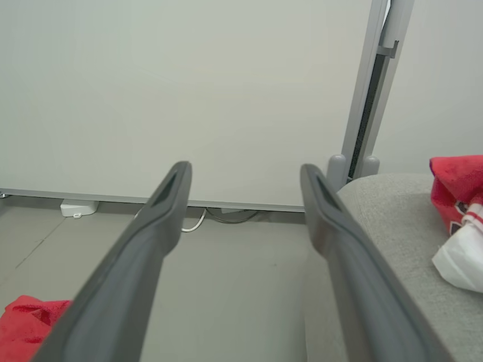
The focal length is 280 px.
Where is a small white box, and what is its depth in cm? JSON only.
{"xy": [75, 208], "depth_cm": 79.4}
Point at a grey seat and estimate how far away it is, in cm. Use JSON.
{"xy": [387, 200], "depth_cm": 33.9}
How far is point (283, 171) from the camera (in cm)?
69.8
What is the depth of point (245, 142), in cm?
66.5
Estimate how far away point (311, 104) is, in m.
0.612
